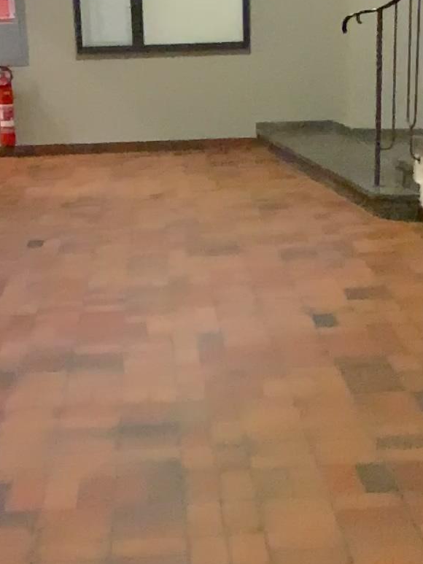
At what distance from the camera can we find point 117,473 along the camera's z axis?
3460mm

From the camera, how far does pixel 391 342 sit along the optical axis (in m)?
4.62

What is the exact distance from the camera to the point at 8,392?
4.20 meters

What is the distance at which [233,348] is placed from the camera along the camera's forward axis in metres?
4.63

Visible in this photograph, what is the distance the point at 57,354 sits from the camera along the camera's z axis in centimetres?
463

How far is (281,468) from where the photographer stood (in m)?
3.47
